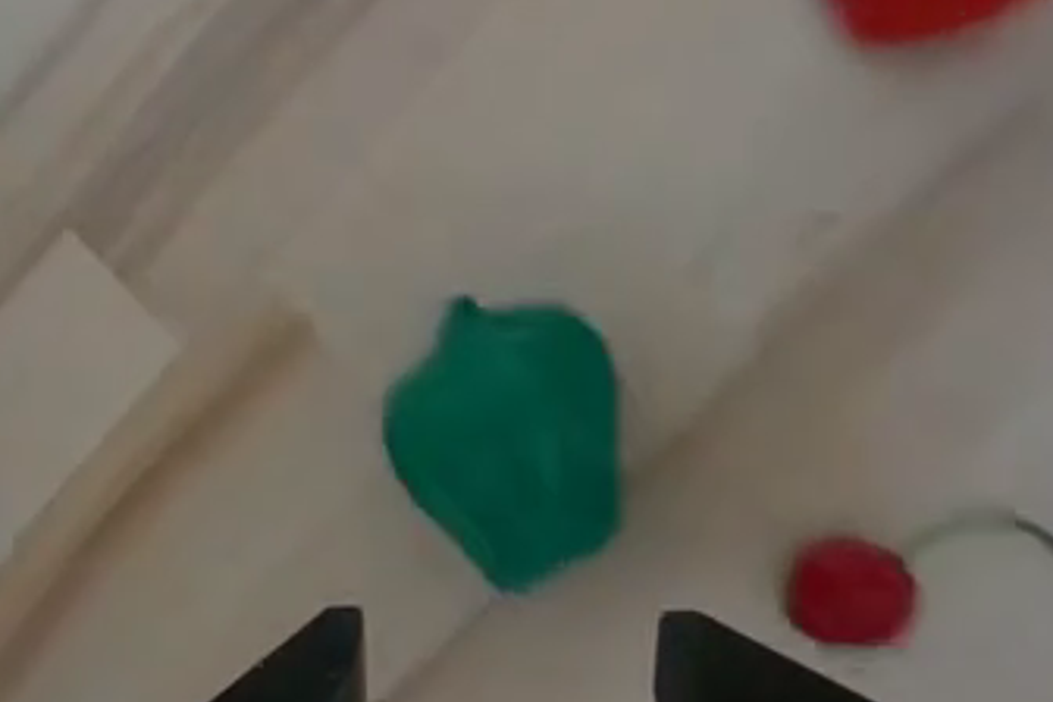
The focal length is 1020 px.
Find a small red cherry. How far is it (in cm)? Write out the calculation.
Pixel: (847, 593)
Opposite edges: (788, 590), (916, 590)
Apparent span = 916 − 788 = 128 px
Actual span ≈ 2.5 cm
Depth = focal length × actual span / apparent span = 1020 × 2.5 / 128 = 19.9 cm
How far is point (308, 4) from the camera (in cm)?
22.4
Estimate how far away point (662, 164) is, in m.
0.215
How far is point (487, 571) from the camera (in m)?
0.208
